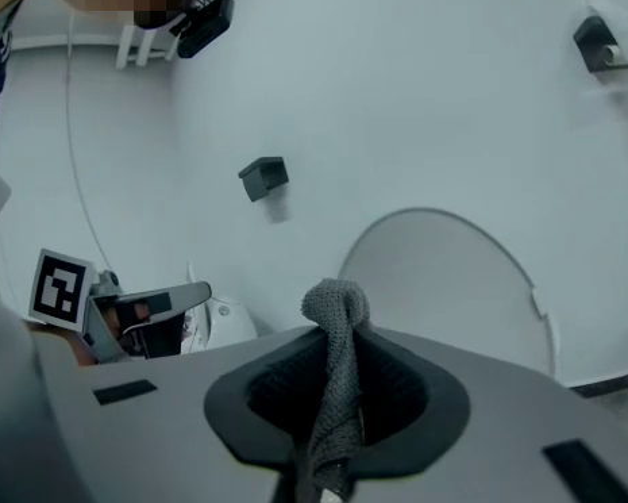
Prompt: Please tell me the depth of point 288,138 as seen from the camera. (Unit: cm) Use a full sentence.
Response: Measured from the camera, point 288,138 is 72.7 centimetres away.

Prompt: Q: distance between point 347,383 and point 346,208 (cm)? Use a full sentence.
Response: A straight line from point 347,383 to point 346,208 would be 61.3 centimetres long.

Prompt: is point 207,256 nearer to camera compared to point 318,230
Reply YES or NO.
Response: NO

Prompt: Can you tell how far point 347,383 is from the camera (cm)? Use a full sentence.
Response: In this image, the depth of point 347,383 is roughly 9.6 centimetres.

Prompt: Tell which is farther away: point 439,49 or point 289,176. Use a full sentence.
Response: In this photo, of point 439,49 and point 289,176, the more distant one is point 289,176.

